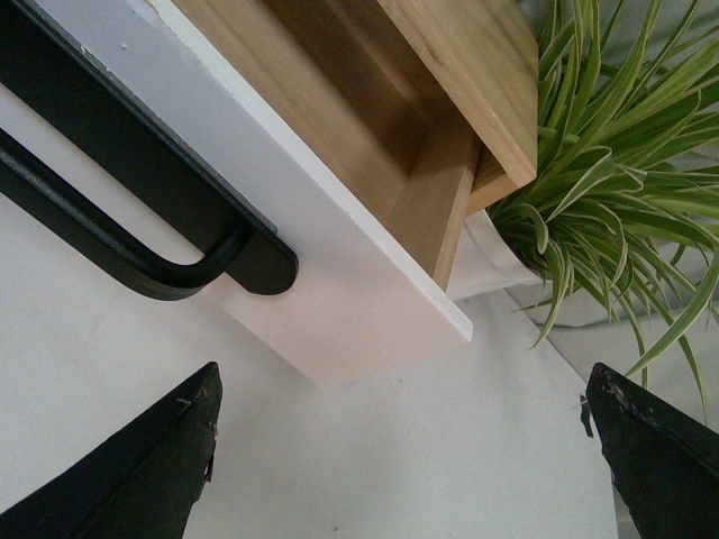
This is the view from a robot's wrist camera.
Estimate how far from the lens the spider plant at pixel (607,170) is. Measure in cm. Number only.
27.3
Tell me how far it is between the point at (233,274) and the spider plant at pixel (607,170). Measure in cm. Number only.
23.8
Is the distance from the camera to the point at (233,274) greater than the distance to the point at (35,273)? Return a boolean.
False
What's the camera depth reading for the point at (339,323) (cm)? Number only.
16.0
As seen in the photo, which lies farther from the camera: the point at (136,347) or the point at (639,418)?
point at (136,347)
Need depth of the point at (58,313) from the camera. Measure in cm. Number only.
24.3
